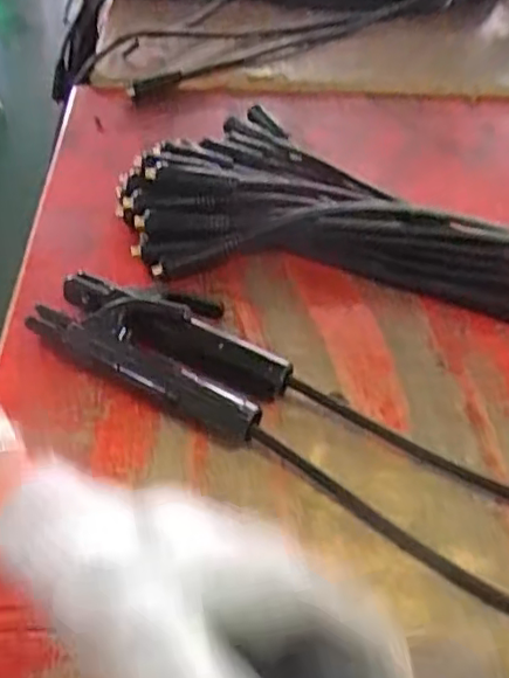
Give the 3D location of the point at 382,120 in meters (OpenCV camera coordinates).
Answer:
(0.143, -0.249, 0.838)

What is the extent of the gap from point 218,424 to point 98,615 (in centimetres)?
27.6

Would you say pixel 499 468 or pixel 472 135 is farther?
pixel 472 135

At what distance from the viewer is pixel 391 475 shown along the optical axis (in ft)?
1.497

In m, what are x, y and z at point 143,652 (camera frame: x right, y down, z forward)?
(-0.031, 0.087, 0.180)

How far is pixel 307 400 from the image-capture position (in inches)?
19.47

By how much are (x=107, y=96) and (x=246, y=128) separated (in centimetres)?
22.2

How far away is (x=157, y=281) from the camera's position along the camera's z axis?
58.7 centimetres

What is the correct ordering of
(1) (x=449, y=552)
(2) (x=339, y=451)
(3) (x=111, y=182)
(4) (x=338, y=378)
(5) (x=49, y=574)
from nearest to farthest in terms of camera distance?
(5) (x=49, y=574)
(1) (x=449, y=552)
(2) (x=339, y=451)
(4) (x=338, y=378)
(3) (x=111, y=182)

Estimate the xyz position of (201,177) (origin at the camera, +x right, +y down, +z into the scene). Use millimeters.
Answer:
(-49, -142, 622)

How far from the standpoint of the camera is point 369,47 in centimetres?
99.2

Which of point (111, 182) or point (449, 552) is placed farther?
point (111, 182)

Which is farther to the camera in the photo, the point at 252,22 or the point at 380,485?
the point at 252,22

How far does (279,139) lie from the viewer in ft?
2.435

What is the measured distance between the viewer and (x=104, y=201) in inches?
26.39

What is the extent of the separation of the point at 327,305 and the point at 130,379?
0.188 meters

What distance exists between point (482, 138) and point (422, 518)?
20.63 inches

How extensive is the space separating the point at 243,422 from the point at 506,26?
99.7 centimetres

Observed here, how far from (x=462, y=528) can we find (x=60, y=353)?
0.994ft

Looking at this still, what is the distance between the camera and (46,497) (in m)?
0.229

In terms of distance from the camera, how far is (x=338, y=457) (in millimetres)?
467

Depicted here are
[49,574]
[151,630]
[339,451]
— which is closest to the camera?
[151,630]

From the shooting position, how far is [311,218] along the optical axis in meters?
0.592
